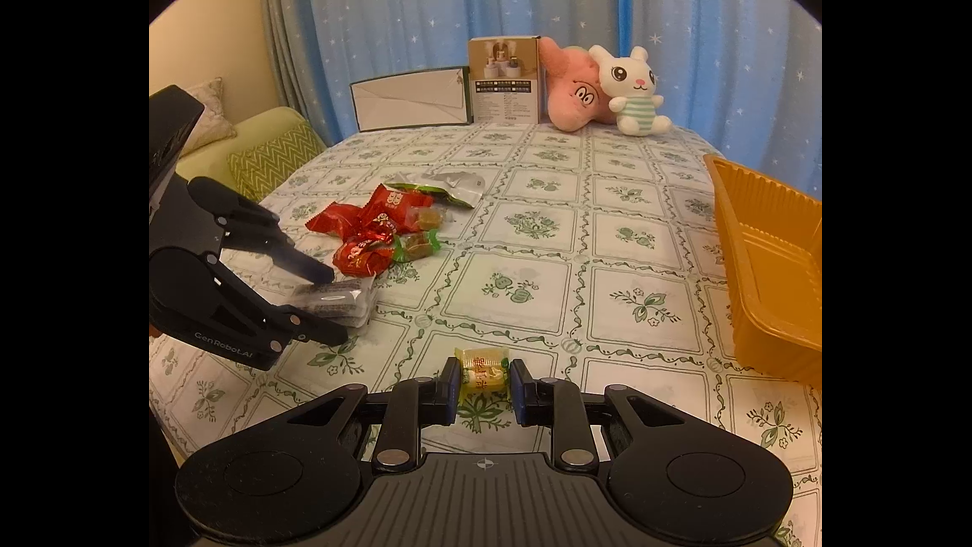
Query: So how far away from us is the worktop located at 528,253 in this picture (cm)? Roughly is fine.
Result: That's 26 centimetres.
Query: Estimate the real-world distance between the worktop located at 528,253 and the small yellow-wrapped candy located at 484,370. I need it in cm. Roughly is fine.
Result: Somewhere around 14 centimetres.
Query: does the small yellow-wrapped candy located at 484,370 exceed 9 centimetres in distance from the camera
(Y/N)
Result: Y
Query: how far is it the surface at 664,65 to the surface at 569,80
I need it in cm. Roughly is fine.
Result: It comes to 29 centimetres.
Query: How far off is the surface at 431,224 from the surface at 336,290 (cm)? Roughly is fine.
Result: My estimate is 11 centimetres.
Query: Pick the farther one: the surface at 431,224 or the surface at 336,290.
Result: That's the surface at 431,224.
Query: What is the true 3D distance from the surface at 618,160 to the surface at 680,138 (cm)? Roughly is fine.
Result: I'd say 27 centimetres.
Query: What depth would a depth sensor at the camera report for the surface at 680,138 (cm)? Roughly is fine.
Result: The surface at 680,138 sits about 50 centimetres away.
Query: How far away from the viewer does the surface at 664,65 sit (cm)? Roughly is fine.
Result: The surface at 664,65 sits about 50 centimetres away.
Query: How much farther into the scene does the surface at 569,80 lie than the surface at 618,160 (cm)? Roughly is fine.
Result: Approximately 9 centimetres.
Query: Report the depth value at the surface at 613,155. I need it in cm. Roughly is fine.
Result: It's roughly 40 centimetres from the lens.
